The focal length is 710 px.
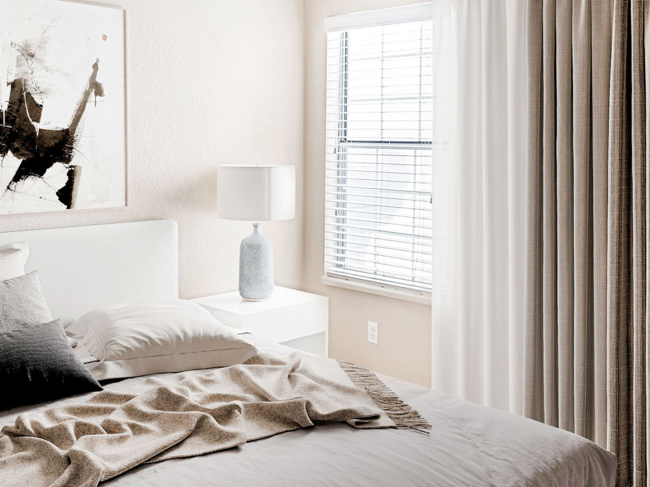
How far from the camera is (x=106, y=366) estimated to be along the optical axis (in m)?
2.48

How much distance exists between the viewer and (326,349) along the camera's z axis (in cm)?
390

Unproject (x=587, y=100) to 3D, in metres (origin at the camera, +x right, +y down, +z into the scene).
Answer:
(1.08, -0.59, 2.94)

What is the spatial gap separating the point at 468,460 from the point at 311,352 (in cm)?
205

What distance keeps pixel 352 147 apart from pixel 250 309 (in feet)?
3.79

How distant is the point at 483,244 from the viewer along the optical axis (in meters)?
3.42

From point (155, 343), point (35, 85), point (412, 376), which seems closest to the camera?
point (155, 343)

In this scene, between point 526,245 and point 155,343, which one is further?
point 526,245

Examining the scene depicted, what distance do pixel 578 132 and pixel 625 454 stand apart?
4.36 feet

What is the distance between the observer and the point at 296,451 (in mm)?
1899

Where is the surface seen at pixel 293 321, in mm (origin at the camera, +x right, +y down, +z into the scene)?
(-165, 406, 3700)

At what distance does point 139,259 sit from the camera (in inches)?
133

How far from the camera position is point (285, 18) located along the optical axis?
4.09 meters

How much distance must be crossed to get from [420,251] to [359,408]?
70.4 inches

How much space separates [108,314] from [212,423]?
1004 mm

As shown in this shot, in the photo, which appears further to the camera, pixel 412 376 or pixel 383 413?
pixel 412 376

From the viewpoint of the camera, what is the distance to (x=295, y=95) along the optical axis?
4203 millimetres

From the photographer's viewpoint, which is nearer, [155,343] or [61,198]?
[155,343]

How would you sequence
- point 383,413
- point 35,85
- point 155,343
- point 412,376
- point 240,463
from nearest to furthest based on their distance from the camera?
point 240,463, point 383,413, point 155,343, point 35,85, point 412,376

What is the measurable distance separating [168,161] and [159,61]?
0.50 meters

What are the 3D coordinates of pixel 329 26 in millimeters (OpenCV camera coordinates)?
(23, -1246, 4062)

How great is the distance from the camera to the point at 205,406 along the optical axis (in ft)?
6.93

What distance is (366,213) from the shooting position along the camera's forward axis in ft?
13.3
